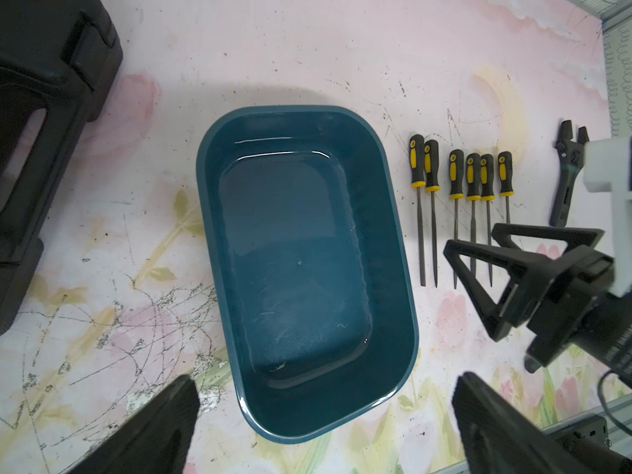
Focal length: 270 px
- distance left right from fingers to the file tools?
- 17.3 centimeters to the right.
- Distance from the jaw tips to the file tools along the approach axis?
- Around 29.7 centimeters.
